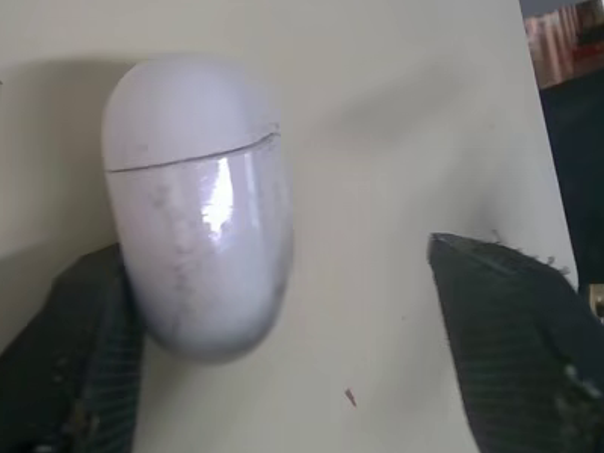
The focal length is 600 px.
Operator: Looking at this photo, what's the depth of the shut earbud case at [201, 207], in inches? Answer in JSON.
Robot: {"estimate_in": 3}
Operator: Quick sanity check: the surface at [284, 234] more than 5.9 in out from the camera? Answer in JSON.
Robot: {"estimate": false}
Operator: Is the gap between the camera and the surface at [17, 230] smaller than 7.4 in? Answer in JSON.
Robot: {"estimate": true}
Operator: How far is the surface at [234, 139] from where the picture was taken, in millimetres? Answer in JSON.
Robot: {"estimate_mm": 79}
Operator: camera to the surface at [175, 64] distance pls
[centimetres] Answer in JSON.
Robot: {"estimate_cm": 8}
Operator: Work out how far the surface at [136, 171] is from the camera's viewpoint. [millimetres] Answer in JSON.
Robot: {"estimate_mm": 75}
